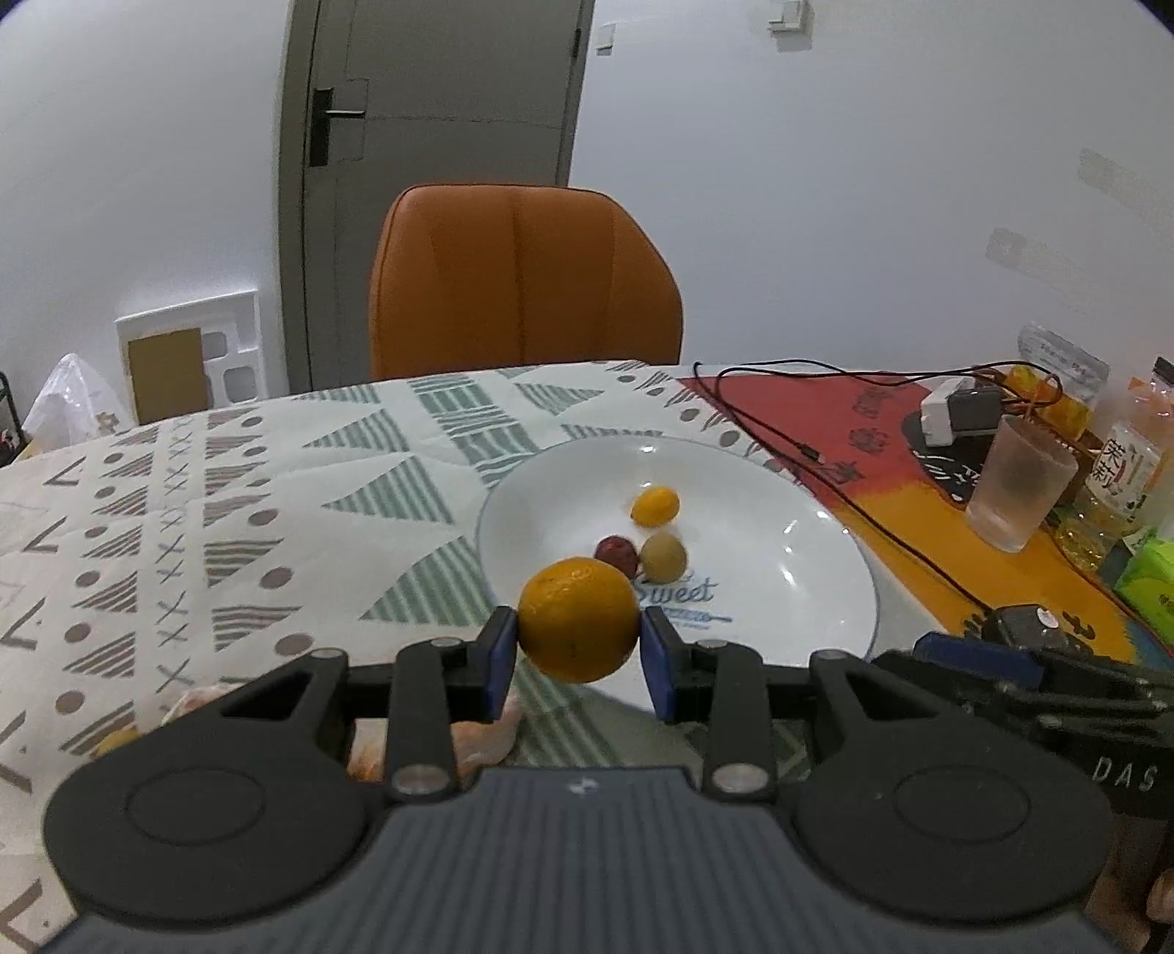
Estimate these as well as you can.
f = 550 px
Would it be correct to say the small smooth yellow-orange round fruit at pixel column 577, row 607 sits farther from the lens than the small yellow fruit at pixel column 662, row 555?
no

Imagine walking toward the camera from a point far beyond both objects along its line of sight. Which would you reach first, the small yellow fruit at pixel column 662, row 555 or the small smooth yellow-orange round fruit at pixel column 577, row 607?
the small yellow fruit

